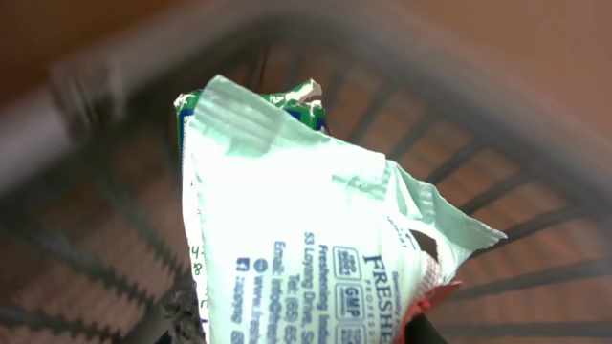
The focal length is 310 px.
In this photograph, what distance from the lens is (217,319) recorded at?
59mm

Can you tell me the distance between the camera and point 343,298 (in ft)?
0.20

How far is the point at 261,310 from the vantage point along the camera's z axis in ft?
0.20

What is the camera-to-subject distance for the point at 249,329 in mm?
59

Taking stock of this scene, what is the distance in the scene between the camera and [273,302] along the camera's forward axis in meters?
0.06

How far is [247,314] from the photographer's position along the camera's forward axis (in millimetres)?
59
